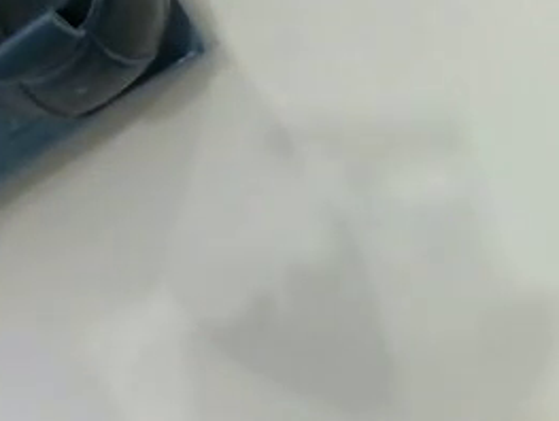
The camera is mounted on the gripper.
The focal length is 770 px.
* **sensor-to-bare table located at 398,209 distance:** 332mm
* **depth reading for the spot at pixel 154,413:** 343mm
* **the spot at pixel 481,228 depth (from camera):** 329mm
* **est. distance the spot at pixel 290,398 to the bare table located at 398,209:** 97mm
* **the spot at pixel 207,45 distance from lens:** 342mm
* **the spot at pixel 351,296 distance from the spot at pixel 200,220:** 75mm
